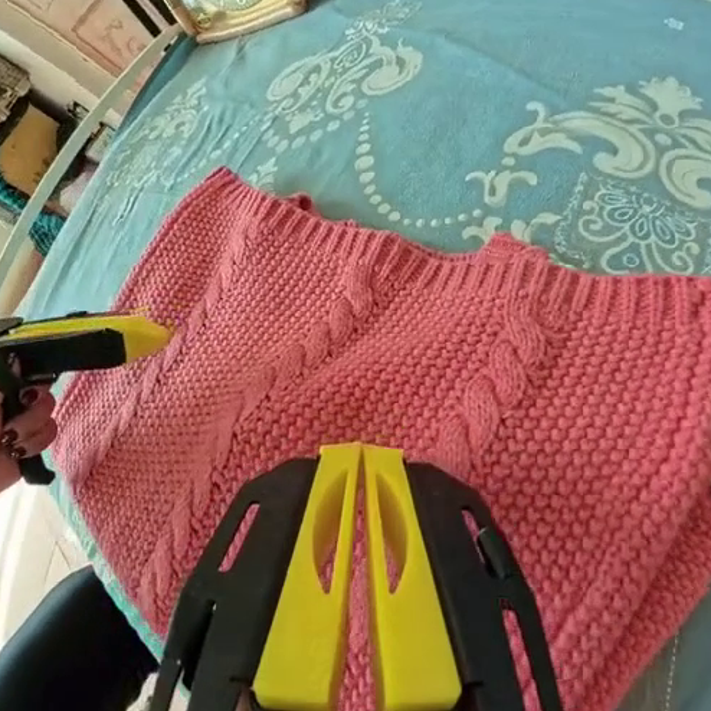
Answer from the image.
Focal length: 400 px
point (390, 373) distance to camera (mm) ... 233
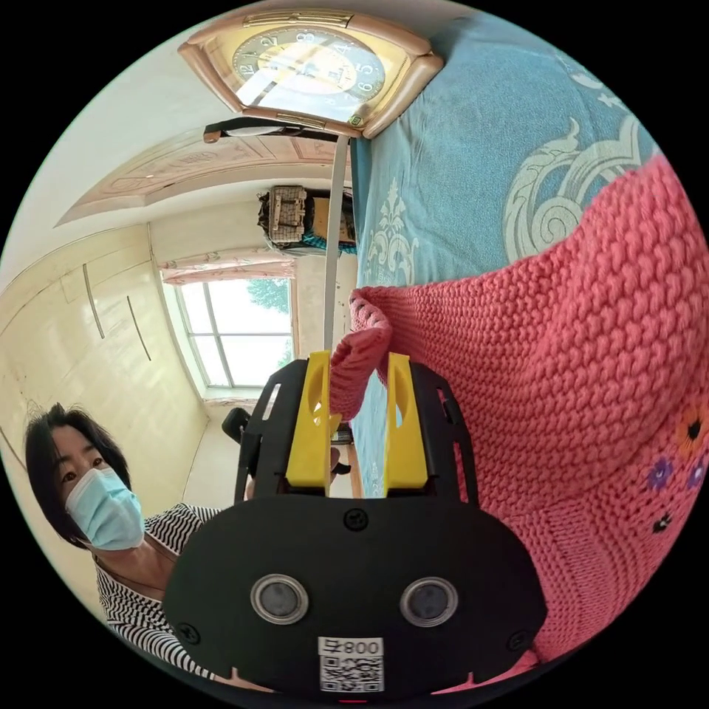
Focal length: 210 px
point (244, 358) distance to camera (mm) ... 3502
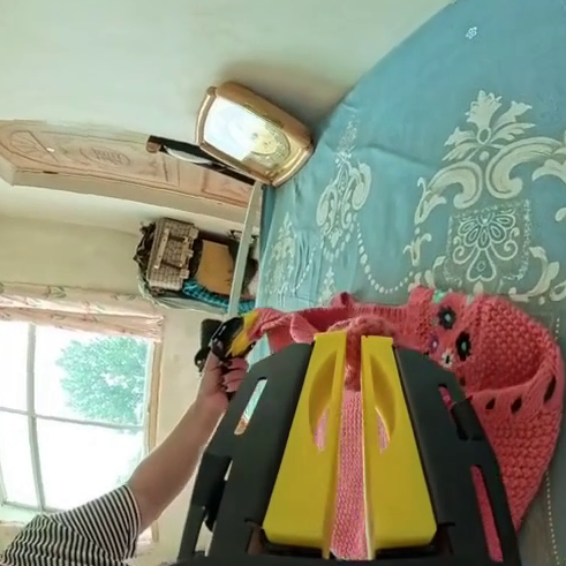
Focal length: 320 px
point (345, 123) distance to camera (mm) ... 746
